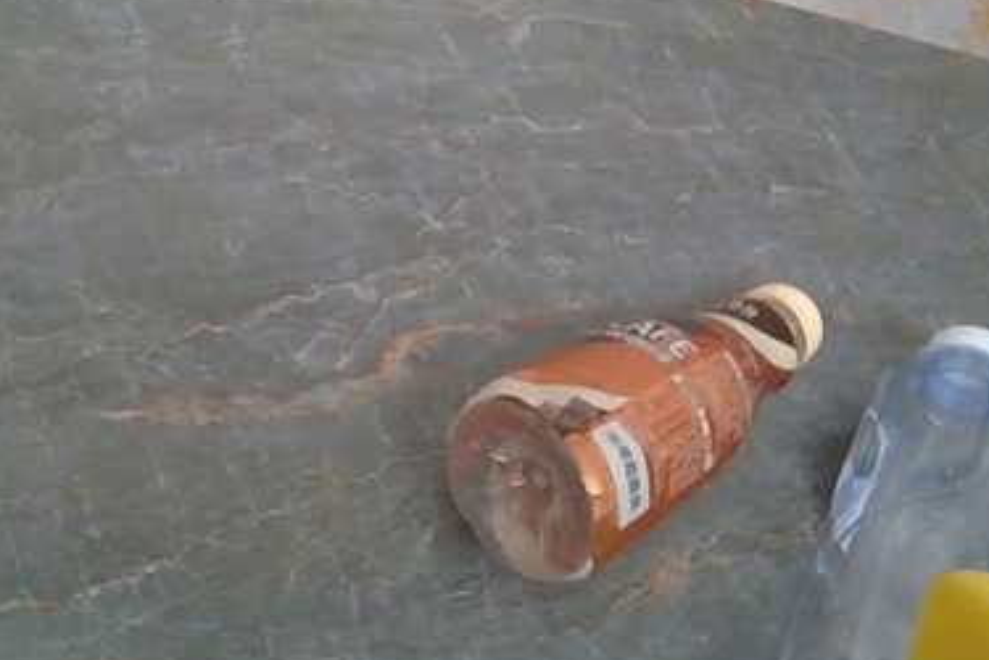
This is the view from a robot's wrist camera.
> Is the brown bottle rightward of where the gripper currently is? Return JSON.
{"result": true}
> How far ahead of the fingertips, in the direction they point, is the brown bottle in centimeters? Return JSON.
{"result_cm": 15.3}
